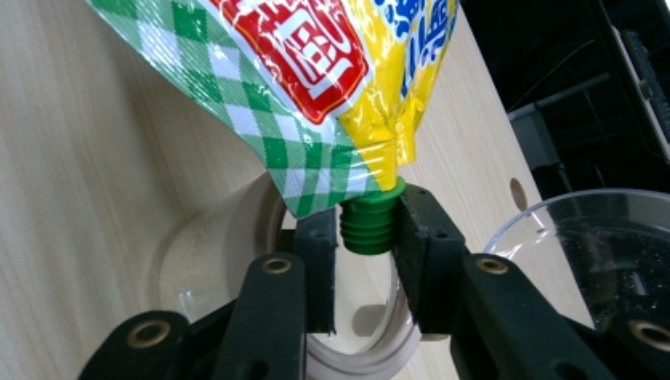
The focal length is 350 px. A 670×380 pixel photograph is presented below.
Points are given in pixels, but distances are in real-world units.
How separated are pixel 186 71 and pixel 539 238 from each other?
13.5 cm

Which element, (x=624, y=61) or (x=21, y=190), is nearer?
(x=21, y=190)

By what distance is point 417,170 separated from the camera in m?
0.328

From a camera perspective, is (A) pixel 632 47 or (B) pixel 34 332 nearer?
(B) pixel 34 332

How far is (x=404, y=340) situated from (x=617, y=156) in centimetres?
134.9

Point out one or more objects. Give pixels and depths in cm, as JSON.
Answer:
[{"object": "green cap", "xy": [369, 223], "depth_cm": 9.2}, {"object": "pouch", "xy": [316, 69], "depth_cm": 6.9}]

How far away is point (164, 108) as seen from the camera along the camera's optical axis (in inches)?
7.32

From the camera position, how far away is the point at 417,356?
0.839 feet

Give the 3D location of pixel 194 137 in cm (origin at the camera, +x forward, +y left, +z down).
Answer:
(19.2, 7.8, -2.9)

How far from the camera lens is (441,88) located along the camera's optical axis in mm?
414

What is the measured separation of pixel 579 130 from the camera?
1646 millimetres

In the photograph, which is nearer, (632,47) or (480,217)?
(480,217)

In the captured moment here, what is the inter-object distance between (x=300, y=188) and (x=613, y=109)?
6.463ft

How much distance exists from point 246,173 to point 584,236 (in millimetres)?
167

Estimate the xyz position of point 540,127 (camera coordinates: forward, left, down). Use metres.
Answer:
(1.592, -0.946, -0.287)

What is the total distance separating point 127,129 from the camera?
17.0 cm

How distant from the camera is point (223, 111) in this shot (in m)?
0.065

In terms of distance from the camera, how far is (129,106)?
17.4 centimetres
